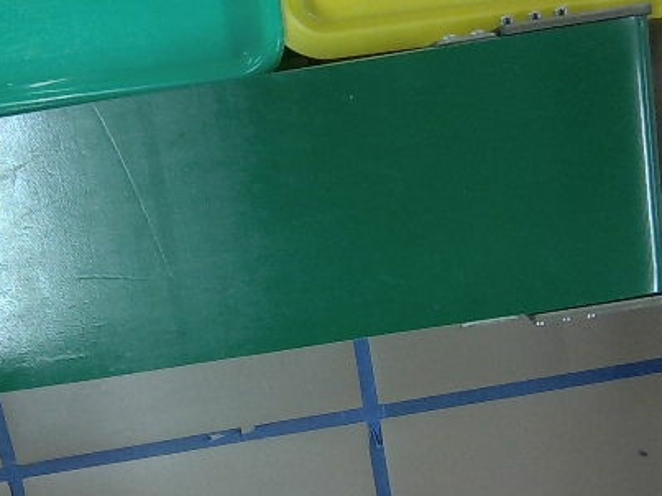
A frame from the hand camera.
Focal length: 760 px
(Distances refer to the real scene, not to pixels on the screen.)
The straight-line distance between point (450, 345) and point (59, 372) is 24.3 centimetres.
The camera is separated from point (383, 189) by 41.1 centimetres.
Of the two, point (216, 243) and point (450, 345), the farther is point (450, 345).
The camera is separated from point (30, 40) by 45.7 centimetres.
